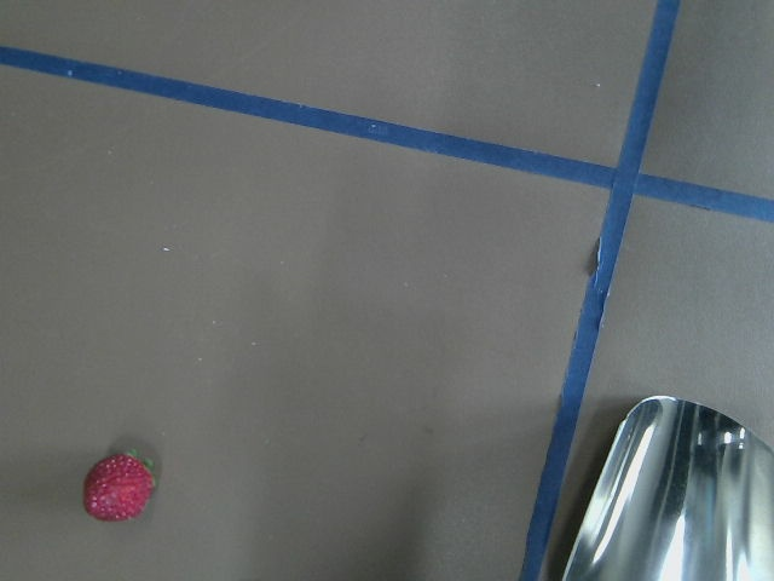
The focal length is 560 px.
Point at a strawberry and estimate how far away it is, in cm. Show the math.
Pixel: (119, 484)
Edges: (119, 454), (119, 519)
Apparent size = 519 - 454 = 65 px
Physical size ~ 3.0 cm
Distance = focal length * physical size / apparent size = 560 * 3.0 / 65 = 25.8 cm
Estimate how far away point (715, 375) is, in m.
0.258
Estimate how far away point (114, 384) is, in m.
0.290
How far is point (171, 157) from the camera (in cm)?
28.6
